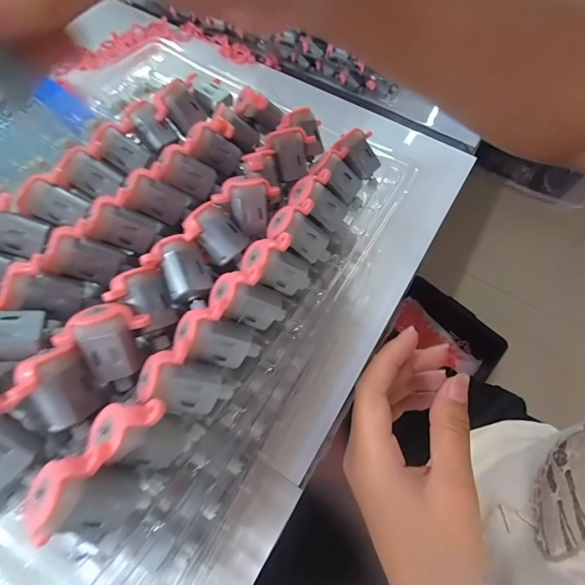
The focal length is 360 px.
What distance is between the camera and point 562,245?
3.922 ft

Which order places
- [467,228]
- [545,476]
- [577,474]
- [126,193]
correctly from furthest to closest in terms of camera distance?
[467,228]
[545,476]
[577,474]
[126,193]

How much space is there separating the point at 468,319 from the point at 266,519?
1.07 metres

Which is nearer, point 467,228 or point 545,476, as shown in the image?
point 545,476

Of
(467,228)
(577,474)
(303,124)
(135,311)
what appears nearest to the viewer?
(135,311)

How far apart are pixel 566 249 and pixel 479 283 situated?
0.29 metres

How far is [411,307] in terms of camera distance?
1226 mm

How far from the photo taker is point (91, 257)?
6.19 inches

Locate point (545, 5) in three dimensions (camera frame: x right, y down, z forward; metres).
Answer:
(0.117, -0.133, 0.166)

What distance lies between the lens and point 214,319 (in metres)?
0.14

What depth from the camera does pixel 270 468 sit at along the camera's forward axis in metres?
0.24

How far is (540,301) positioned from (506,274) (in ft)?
0.52

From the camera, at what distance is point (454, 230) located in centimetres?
127.1

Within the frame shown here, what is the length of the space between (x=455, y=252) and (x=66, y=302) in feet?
4.52

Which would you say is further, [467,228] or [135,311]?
[467,228]

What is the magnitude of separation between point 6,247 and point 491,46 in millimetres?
242

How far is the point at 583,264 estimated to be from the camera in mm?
1208

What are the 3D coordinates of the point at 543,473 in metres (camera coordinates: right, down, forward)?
(0.188, 0.136, 0.268)

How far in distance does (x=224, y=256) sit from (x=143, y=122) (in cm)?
10.2

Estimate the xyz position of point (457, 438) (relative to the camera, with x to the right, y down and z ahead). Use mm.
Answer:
(82, 73, 178)

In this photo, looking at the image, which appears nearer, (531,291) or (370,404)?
(370,404)

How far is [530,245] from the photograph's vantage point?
1.23 m

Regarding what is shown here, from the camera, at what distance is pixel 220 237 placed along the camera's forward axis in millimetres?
164
